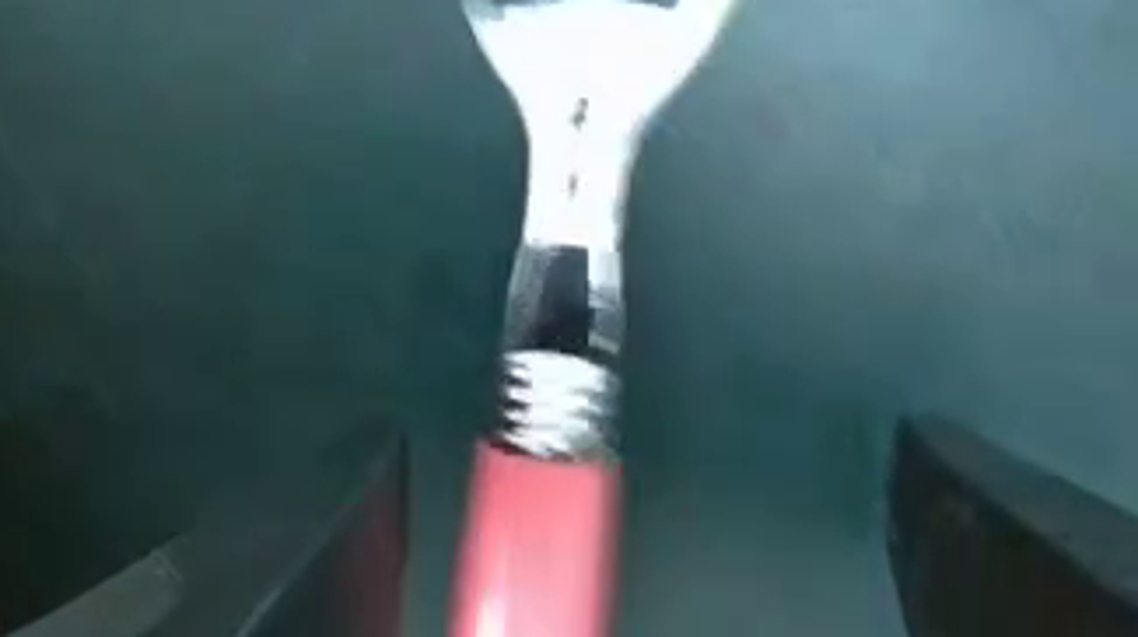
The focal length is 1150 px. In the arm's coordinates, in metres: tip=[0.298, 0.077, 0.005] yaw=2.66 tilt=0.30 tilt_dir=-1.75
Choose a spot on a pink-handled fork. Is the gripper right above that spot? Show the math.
Pink-handled fork: pixel (586, 57)
Spot straight below the gripper: (656, 435)
Gap right in the picture ≈ -0.008 m
Gap up in the picture ≈ 0.041 m
Picture right, in the arm's axes = (cos(yaw), sin(yaw)) = (cos(2.66), sin(2.66)) = (-0.886, 0.463)
Picture up, in the arm's axes = (-sin(yaw), cos(yaw)) = (-0.463, -0.886)
Move = gap right × picture right + gap up × picture up = -0.008 × (-0.886, 0.463) + 0.041 × (-0.463, -0.886) = (-0.012, -0.040) m
New position = tip + move = (0.298, 0.077) + (-0.012, -0.040) = (0.286, 0.037) m
Distance to move = √((-0.012)² + (-0.040)²) = 0.042 m
Lined up (within 0.02 m)? 0.042 ≥ 0.02, so no
